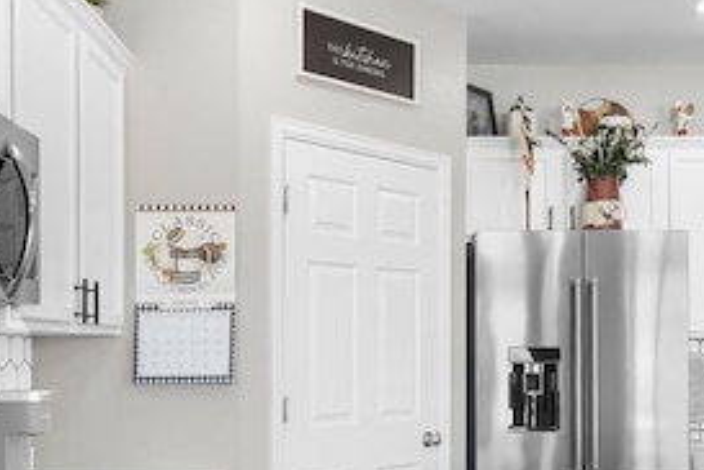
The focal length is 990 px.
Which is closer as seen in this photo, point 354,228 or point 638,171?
point 354,228

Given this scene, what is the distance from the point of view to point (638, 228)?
15.1 ft

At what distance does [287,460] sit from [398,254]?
0.95m

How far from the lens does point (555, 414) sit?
4093 mm

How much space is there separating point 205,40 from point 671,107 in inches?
102

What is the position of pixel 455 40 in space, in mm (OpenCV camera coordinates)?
(436, -802, 4242)

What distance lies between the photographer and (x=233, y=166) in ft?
11.1

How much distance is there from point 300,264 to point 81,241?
2.83ft

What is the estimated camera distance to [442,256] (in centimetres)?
405

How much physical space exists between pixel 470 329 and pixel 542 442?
566 mm

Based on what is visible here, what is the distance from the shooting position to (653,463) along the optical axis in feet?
13.2

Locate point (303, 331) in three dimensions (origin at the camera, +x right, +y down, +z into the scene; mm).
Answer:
(-173, 349, 3526)

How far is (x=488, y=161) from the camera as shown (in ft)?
15.2

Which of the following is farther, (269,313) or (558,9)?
(558,9)

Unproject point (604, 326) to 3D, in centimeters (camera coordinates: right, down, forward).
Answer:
(107, 39, 412)

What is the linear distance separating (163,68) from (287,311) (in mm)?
913

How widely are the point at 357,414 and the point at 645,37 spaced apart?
2.28 meters

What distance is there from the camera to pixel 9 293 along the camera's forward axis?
2175 mm

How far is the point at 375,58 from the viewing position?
3.89 meters

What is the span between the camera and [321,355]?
357 cm
